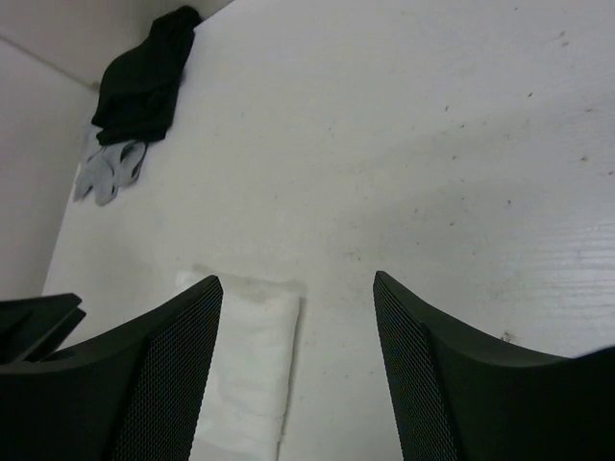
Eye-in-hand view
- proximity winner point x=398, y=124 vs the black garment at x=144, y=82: point x=398, y=124
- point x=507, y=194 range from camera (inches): 8.9
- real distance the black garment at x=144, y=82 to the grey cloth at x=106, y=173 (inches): 5.9
